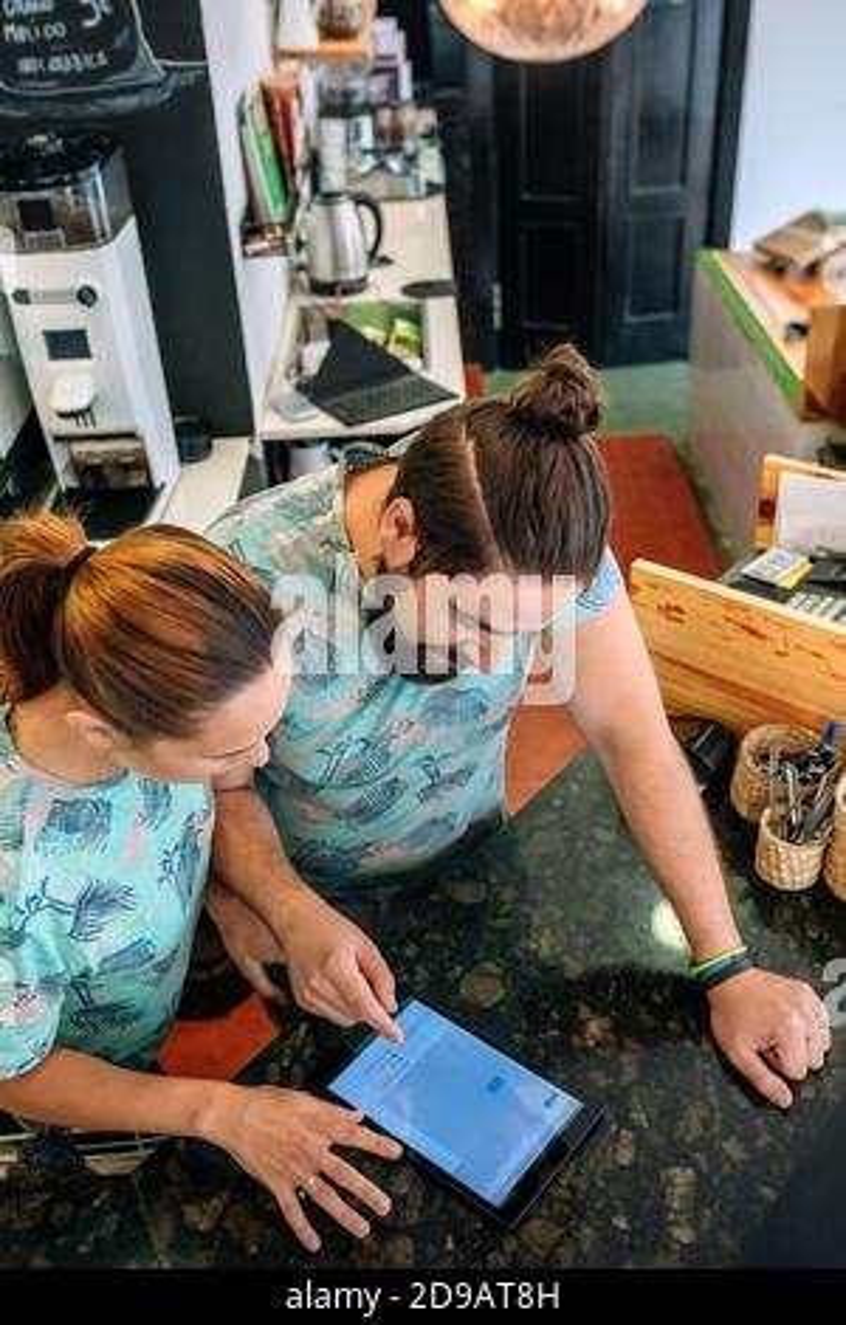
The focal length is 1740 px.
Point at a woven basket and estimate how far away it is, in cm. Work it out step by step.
Location: (754, 773)
Opposite edges: (734, 807), (791, 725)
Span in the image = √((791 − 734)² + (807 − 725)²) = 100 px
Actual span ≈ 9.6 cm
Depth = focal length × actual span / span in the image = 1740 × 9.6 / 100 = 167.0 cm
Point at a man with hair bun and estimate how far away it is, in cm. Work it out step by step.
Location: (461, 706)
Opposite edges: (387, 452), (771, 1100)
Span in the image = √((771 − 387)² + (1100 − 452)²) = 753 px
Actual span ≈ 69.0 cm
Depth = focal length × actual span / span in the image = 1740 × 69.0 / 753 = 159.4 cm
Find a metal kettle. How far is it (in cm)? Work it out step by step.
Location: (339, 243)
Opposite edges: (334, 294), (345, 193)
Span in the image = √((345 − 334)² + (294 − 193)²) = 102 px
Actual span ≈ 20.0 cm
Depth = focal length × actual span / span in the image = 1740 × 20.0 / 102 = 341.2 cm
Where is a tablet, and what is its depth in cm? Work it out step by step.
Location: (466, 1109)
Opposite edges: (356, 1047), (562, 1165)
Span in the image = √((562 − 356)² + (1165 − 1047)²) = 237 px
Actual span ≈ 19.6 cm
Depth = focal length × actual span / span in the image = 1740 × 19.6 / 237 = 143.9 cm
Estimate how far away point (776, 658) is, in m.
1.70
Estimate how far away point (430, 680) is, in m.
1.62
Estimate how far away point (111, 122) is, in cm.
256.6
